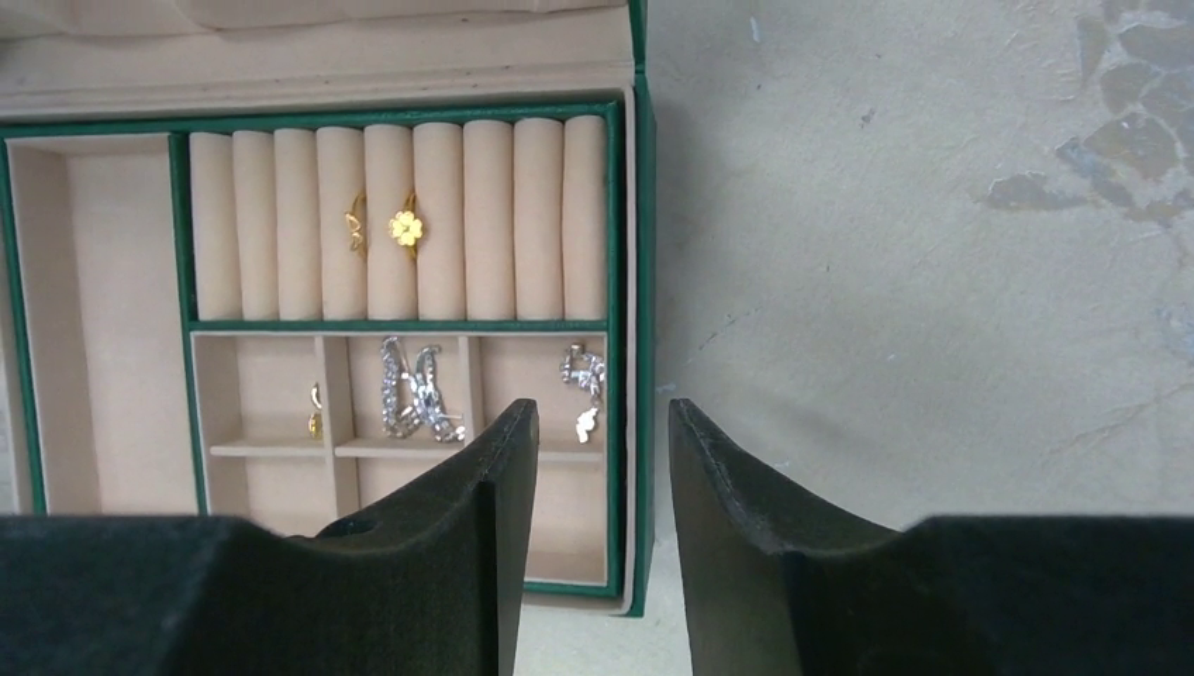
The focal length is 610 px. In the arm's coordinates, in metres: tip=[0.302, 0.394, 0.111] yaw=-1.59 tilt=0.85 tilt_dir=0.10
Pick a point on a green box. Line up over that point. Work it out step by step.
Green box: at (35, 127)
Going straight down, the gripper lands at: (620, 390)
Error right in the image ≈ -0.201 m
Error up in the image ≈ 0.086 m
Image right, in the arm's axes = (cos(yaw), sin(yaw)) = (cos(-1.59), sin(-1.59)) = (-0.019, -1.000)
Image up, in the arm's axes = (-sin(yaw), cos(yaw)) = (1.000, -0.019)
Move = error right × image right + error up × image up = -0.201 × (-0.019, -1.000) + 0.086 × (1.000, -0.019) = (0.090, 0.199) m
New position = tip + move = (0.302, 0.394) + (0.090, 0.199) = (0.392, 0.593) m
Distance to move = √(0.090² + 0.199²) = 0.218 m
Lined up before moving (within 0.02 m)? 0.218 ≥ 0.02, so no
